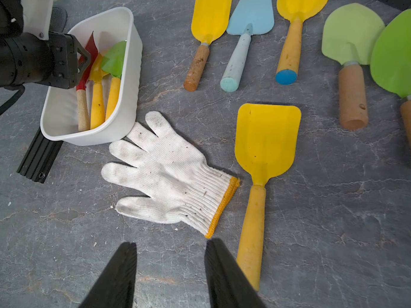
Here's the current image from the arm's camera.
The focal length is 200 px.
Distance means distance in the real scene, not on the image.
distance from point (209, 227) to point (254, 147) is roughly 11 cm
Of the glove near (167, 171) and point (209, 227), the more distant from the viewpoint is the glove near (167, 171).
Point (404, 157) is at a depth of 26 cm.
